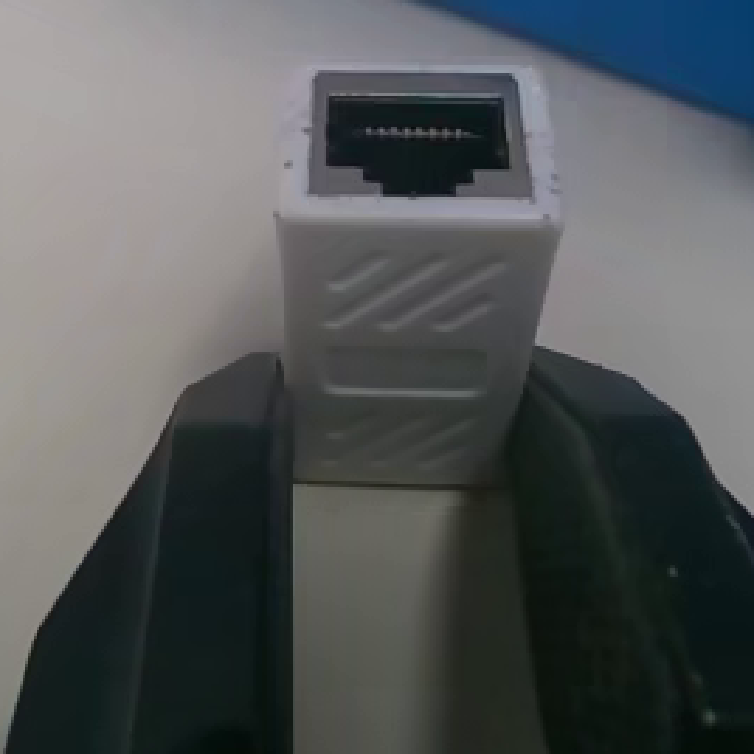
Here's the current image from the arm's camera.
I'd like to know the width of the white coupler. Probably around 0.8 inches.
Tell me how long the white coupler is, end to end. About 1.4 inches, I think.
